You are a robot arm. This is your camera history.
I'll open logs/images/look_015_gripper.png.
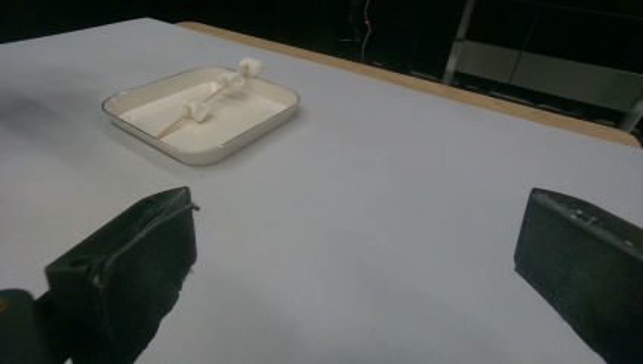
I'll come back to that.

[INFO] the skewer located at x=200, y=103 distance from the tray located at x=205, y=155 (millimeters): 99
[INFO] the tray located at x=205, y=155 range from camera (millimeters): 261
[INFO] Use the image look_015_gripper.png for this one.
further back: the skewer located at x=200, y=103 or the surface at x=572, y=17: surface at x=572, y=17
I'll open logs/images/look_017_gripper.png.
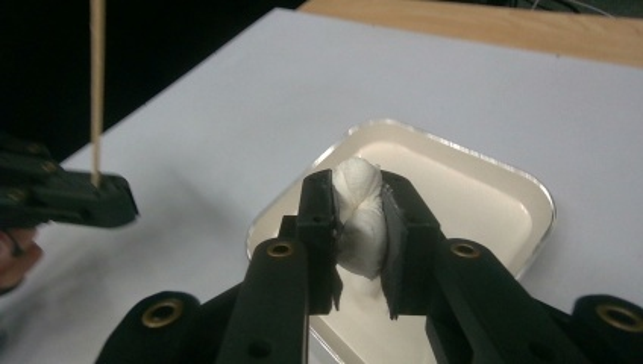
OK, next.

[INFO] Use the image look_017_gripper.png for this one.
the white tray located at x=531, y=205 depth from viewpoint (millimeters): 192
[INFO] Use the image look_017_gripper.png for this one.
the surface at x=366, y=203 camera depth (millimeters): 98
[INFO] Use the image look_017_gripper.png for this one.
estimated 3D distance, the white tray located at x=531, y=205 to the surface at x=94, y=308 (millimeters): 316
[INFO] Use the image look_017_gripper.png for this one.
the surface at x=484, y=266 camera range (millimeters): 66
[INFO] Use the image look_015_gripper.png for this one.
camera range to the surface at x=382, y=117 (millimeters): 360
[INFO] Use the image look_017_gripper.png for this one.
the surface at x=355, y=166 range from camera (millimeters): 110
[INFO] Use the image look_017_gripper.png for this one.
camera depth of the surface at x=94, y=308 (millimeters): 253
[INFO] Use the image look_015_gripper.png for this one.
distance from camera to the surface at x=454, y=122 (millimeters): 361
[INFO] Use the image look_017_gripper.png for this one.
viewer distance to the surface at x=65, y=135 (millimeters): 777
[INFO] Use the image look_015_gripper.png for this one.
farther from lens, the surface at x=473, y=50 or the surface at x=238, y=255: surface at x=473, y=50
